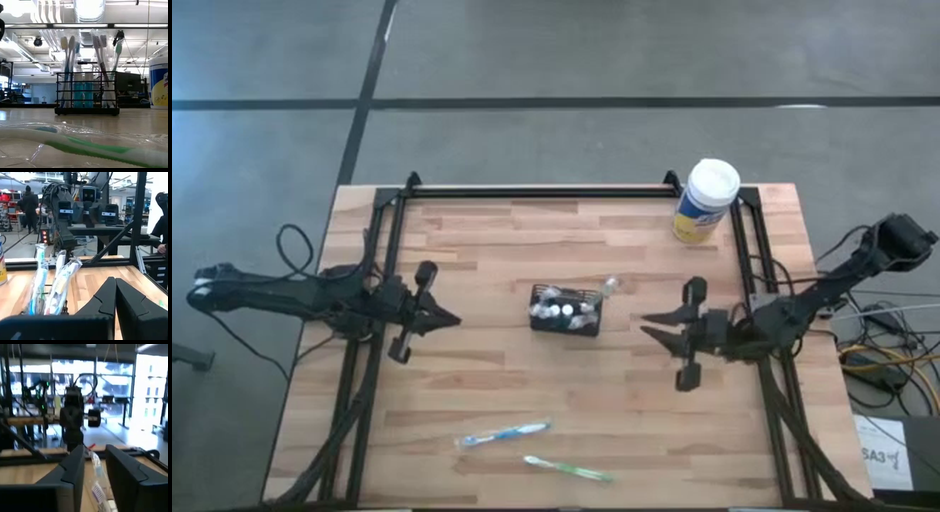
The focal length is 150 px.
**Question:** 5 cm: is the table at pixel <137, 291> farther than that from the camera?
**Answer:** yes

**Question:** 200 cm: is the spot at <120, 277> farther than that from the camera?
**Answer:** no

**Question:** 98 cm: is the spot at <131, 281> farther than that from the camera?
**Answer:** no

